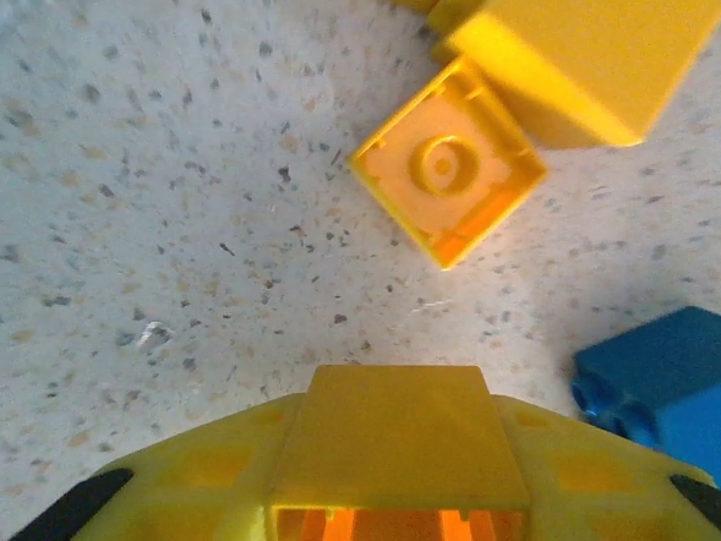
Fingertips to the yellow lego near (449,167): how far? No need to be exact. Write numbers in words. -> five centimetres
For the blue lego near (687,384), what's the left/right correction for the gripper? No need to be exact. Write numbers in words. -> right six centimetres
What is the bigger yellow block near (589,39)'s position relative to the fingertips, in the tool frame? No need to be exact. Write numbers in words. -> right three centimetres, up seven centimetres, forward two centimetres
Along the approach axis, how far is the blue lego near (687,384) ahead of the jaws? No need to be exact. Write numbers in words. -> one centimetre
